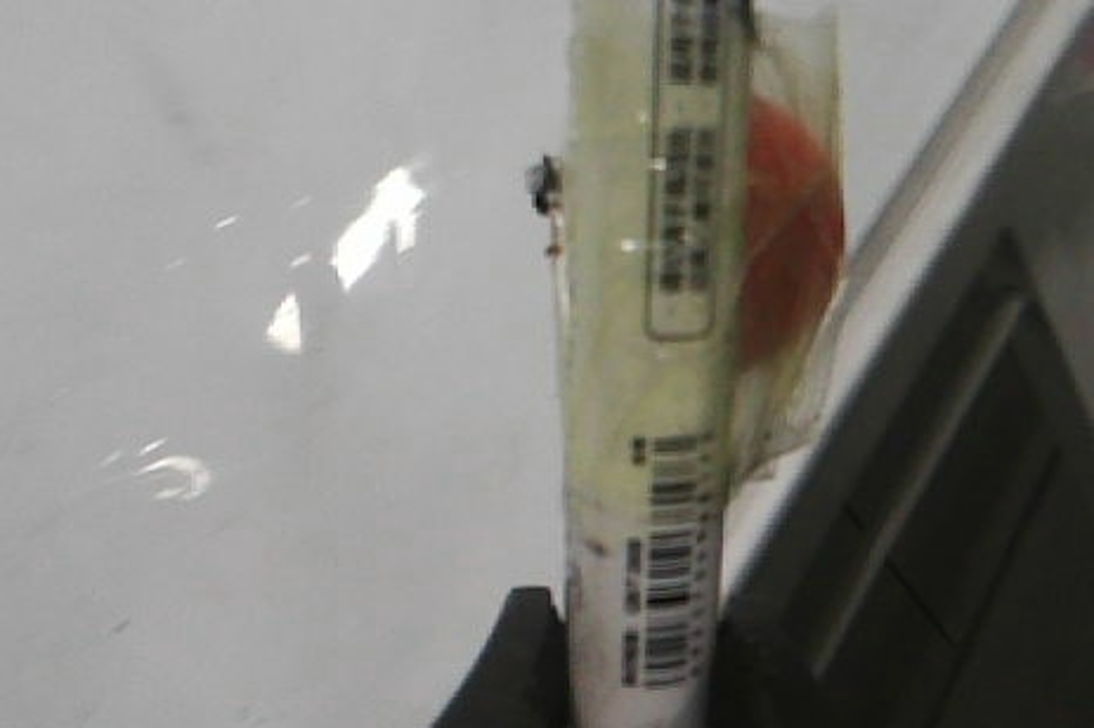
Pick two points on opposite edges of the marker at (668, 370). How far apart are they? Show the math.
Physical size ≈ 1.5 cm
Endpoints: (562, 365), (734, 374)
Size in the image = √((734 - 562)² + (374 - 365)²) = 172 px
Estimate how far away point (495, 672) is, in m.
0.094
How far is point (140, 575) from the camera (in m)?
0.217
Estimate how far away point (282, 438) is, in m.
0.229
